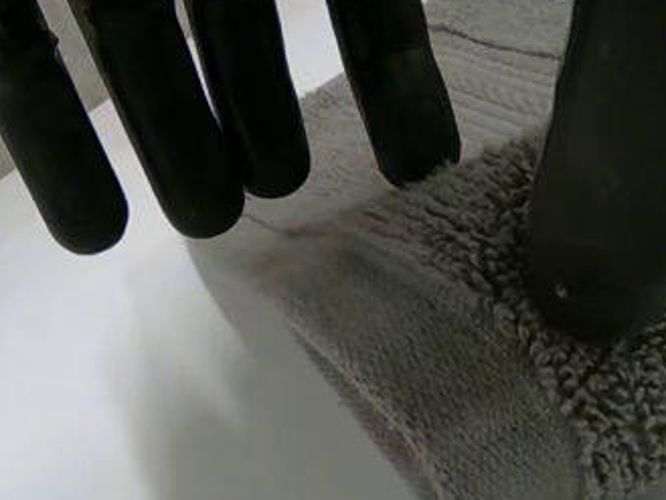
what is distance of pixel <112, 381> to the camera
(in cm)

24.8cm, roughly.

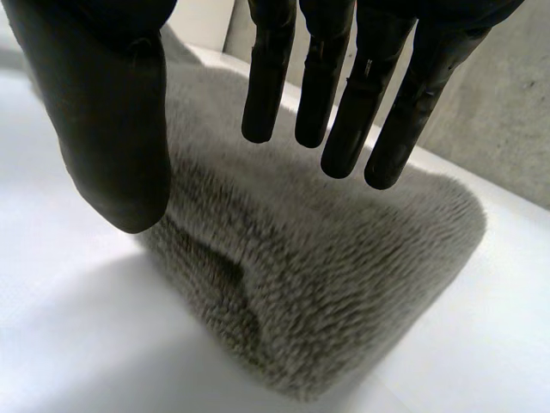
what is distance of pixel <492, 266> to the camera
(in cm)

29.7cm, roughly.

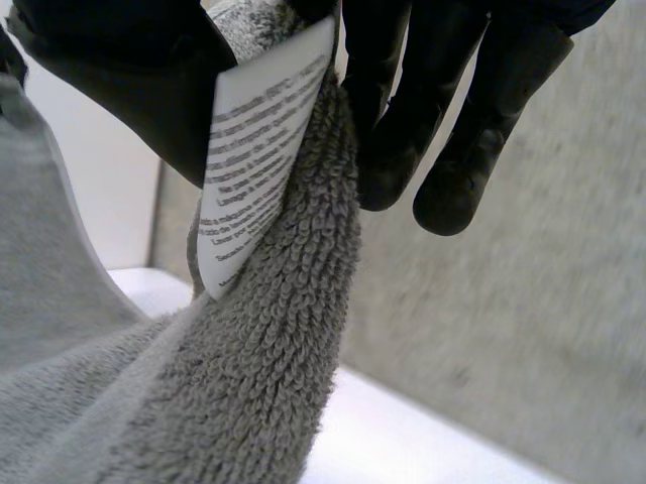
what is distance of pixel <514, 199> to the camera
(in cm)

51.8cm, roughly.

